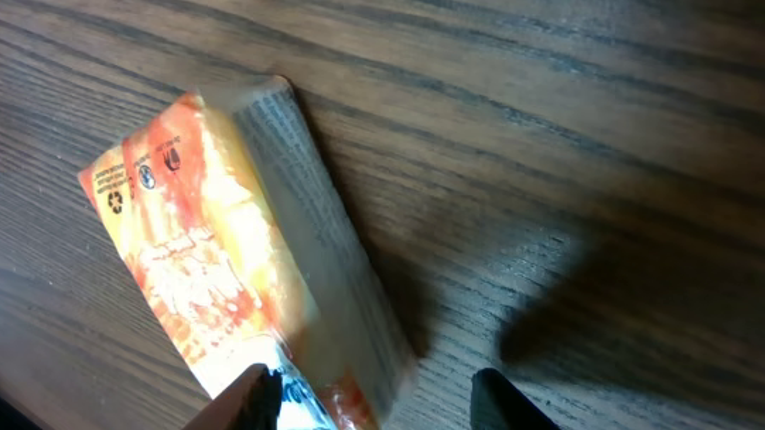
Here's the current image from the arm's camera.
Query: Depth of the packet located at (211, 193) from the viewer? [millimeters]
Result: The depth at the packet located at (211, 193) is 78 mm.
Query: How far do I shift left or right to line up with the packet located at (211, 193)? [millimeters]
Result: The off-center distance of the packet located at (211, 193) from the gripper centerline is 29 mm to the left.
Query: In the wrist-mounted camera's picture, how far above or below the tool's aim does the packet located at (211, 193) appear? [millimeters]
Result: In the end effector frame, the vertical misalignment between the approach axis and the packet located at (211, 193) is 43 mm up.
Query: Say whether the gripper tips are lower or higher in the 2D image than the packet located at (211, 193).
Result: In the 2D image, the gripper tips appear lower than the packet located at (211, 193).
